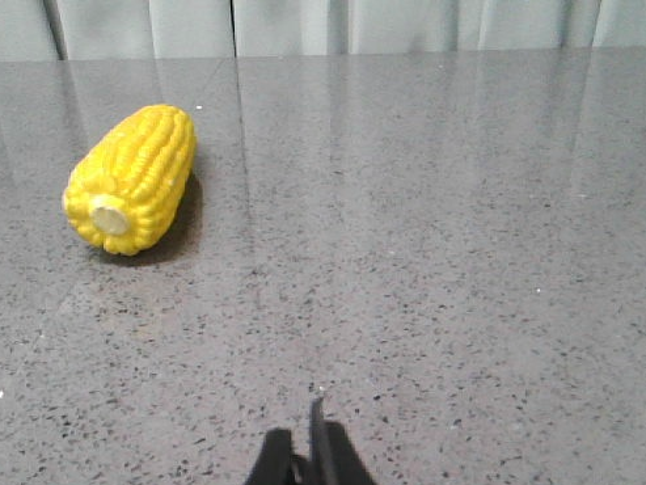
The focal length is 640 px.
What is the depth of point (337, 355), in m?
0.249
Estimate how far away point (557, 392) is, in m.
0.227
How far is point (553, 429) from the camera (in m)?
0.212
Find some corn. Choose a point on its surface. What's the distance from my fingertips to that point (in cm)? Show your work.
Where the fingertips would meet: at (311, 476), depth ≈ 11.7 cm
Corn: at (125, 189), depth ≈ 29.9 cm
Forward = object depth - fingertip depth = 29.9 - 11.7 = 18.2 cm
Right of the fingertips ≈ -8.1 cm
Down from the fingertips ≈ -8.3 cm
Total distance = √(forward² + right² + down²) = √(18.2² + (-8.1)² + (-8.3)²) = 21.6 cm
